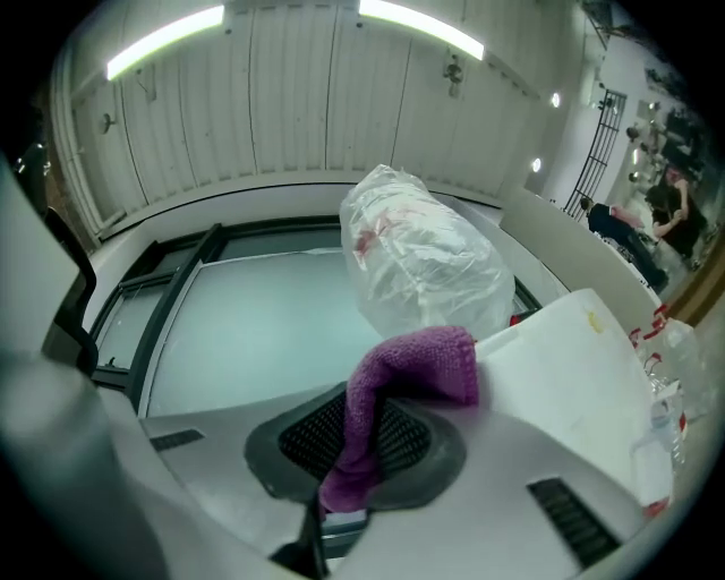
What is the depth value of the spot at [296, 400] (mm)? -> approx. 576 mm
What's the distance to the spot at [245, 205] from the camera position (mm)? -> approx. 1339 mm
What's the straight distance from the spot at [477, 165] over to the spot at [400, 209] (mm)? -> approx. 2652 mm
